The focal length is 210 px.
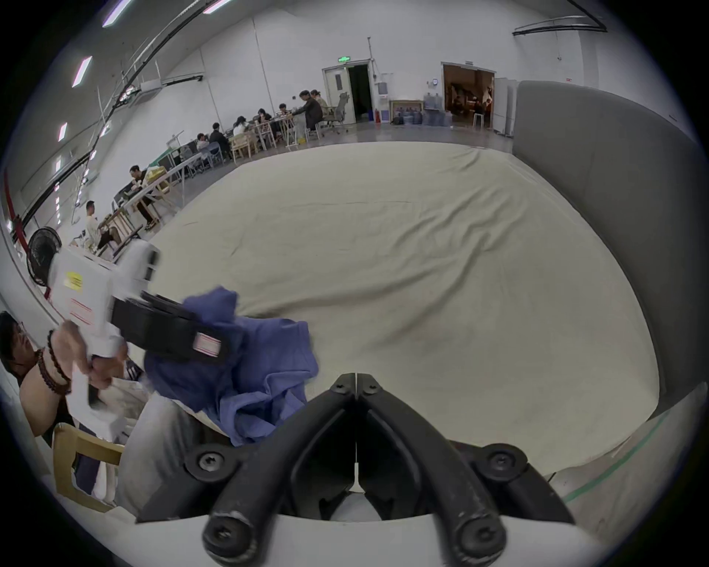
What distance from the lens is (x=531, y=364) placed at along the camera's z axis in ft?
0.713

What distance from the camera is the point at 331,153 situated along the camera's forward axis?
101.8cm

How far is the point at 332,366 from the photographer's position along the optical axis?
0.272 m

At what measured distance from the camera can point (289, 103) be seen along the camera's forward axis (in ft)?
16.137

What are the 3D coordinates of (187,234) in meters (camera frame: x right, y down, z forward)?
(-0.661, -0.193, 0.648)

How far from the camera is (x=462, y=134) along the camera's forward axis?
3701mm

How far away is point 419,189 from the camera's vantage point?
0.578 m

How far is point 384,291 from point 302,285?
0.493 feet

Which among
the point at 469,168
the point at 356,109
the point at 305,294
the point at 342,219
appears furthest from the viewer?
the point at 356,109

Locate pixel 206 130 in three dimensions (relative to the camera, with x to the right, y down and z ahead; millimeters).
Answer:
(-5974, -6181, 5529)

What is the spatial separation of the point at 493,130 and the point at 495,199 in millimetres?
6969

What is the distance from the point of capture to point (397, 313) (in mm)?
312

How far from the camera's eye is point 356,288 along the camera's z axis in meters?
0.357

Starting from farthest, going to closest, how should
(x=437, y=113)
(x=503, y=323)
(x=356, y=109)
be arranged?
(x=356, y=109) → (x=437, y=113) → (x=503, y=323)

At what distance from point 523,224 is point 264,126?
582.1 cm

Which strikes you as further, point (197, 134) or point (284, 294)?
point (197, 134)

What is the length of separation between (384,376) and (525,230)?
1.604ft

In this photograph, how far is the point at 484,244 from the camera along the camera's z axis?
38.9 centimetres

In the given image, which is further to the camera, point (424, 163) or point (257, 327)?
point (424, 163)

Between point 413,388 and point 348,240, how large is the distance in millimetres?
321

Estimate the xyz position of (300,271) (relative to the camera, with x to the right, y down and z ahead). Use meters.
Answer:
(-0.105, -0.023, 0.403)

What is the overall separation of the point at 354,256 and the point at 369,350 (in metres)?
0.197
